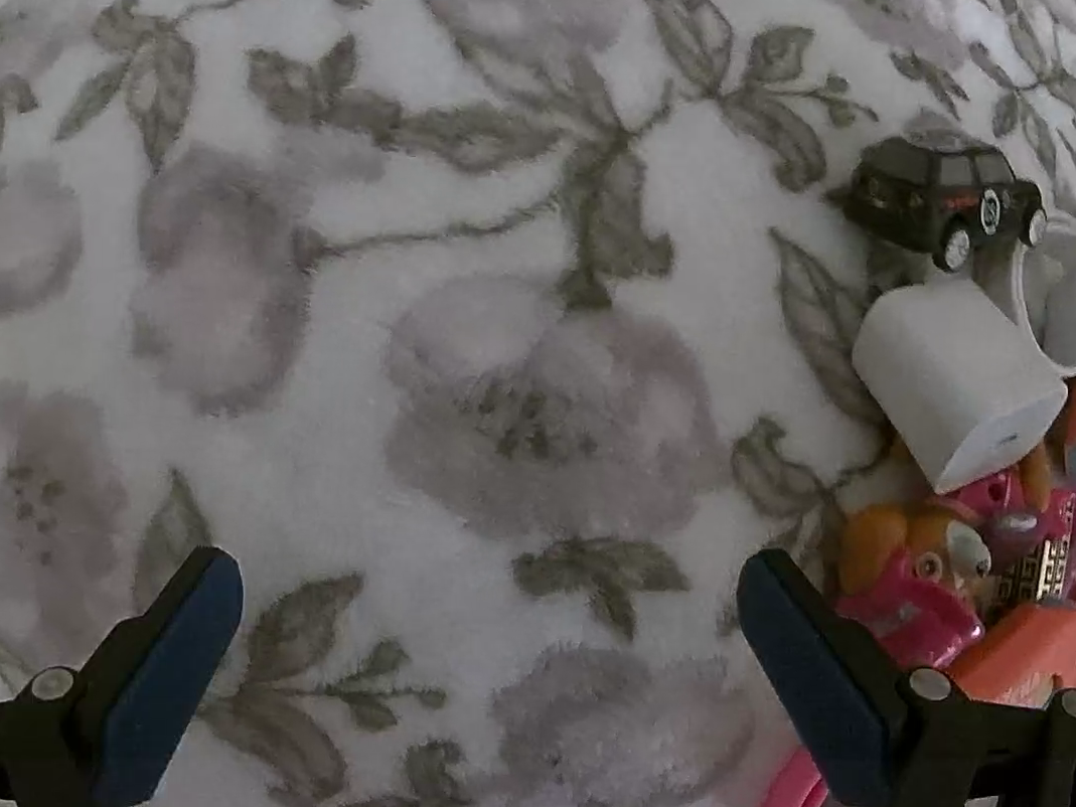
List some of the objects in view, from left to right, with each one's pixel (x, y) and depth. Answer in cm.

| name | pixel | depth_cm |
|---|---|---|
| black toy car | [943, 194] | 11.0 |
| white plastic cup | [968, 392] | 9.8 |

